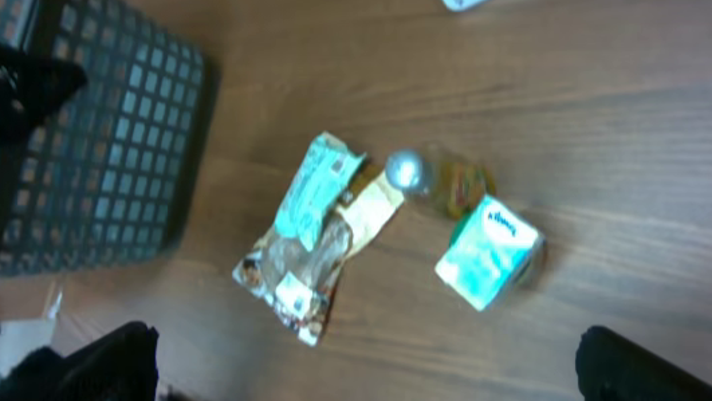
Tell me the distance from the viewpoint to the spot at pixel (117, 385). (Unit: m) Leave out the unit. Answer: 0.084
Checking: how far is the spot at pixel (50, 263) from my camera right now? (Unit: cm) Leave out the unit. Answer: 55.8
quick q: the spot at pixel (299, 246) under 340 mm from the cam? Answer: No.
